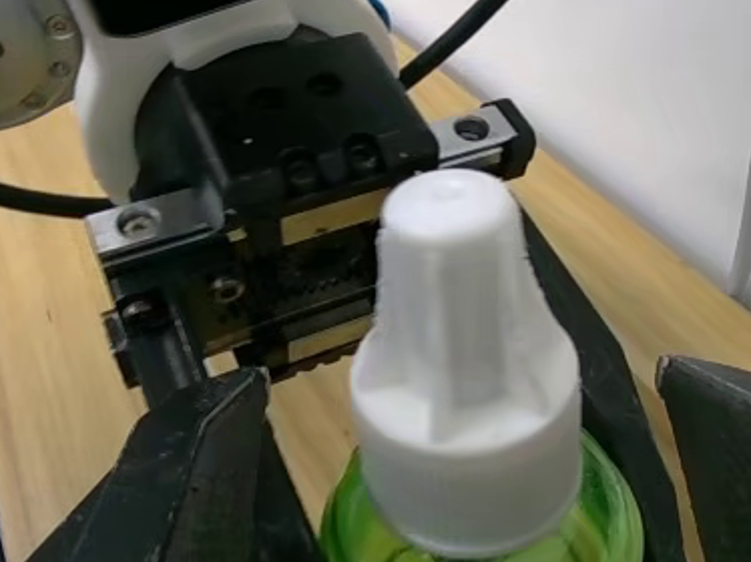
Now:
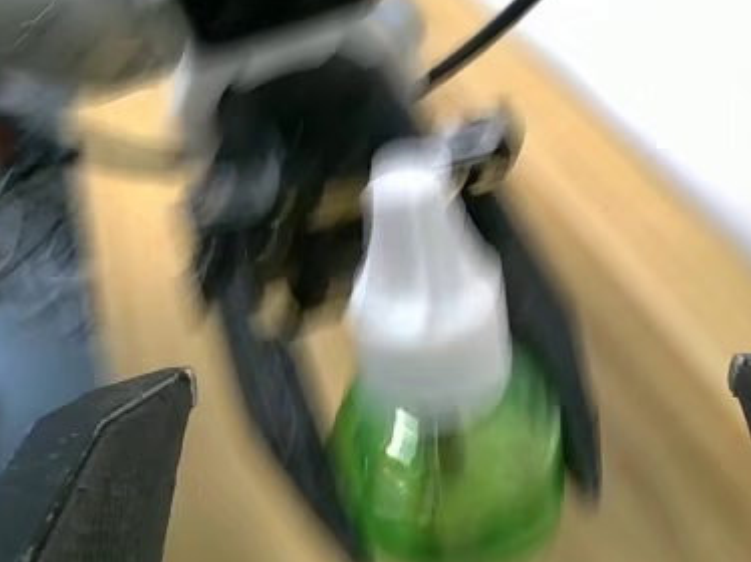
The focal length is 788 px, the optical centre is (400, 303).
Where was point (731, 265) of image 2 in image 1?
[662, 253]
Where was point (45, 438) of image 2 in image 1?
on the gripper
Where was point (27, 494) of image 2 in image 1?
on the gripper
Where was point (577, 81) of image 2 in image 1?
[474, 73]
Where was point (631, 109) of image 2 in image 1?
[533, 97]
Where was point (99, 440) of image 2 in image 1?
on the gripper
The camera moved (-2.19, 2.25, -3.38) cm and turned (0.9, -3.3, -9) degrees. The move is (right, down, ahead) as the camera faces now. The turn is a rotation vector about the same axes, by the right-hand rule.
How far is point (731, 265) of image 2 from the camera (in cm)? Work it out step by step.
Same point in image 1: (662, 253)
Lens distortion: small
Corrected for the turn = (662, 253) rotated by (-0.9, 3.3, 9) degrees = (717, 310)
Parallax in y = 310 - 265 = 45 px
Pixels from centre = 310 - 303 = 7 px
Depth = (focal length × move down - pixels from centre × move ahead) / parallax = (788 × 2.25 - 7 × (-3.38)) / 45 = (1773 - (-23.66)) / 45 = 1796.66 / 45 = 39.9 cm
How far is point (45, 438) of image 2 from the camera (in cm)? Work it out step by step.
Same point in image 1: it moves with the camera, so can't triangulate
Estimated depth ≈ 7.6 cm
